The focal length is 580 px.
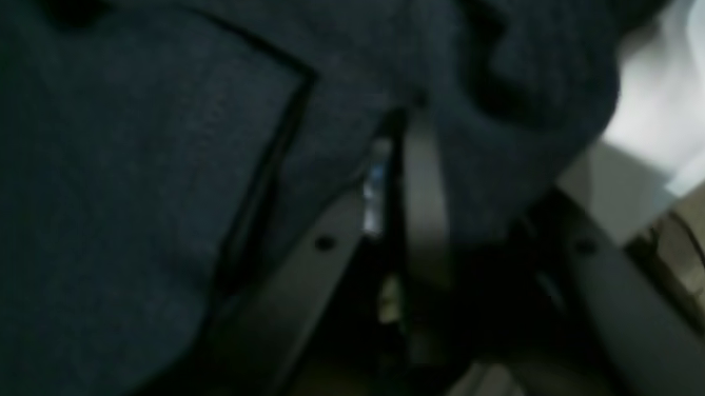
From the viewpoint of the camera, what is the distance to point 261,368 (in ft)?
0.214

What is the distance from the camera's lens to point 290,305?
76 mm

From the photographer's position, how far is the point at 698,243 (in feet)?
2.582

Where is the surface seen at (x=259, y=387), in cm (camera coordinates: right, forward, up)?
(-0.9, 6.2, -2.0)

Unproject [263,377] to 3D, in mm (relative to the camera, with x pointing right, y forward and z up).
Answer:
(-9, 63, -19)

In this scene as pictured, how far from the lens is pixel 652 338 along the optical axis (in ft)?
0.204

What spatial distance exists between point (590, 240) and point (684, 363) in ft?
0.088

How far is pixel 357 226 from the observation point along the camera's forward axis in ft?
0.298

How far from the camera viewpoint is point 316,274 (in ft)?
0.268

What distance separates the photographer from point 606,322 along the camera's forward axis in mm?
65

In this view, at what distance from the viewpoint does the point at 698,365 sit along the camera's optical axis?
5.7 cm

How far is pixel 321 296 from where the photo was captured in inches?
3.04

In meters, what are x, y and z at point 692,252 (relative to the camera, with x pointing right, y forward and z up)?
(0.509, 0.793, -0.082)
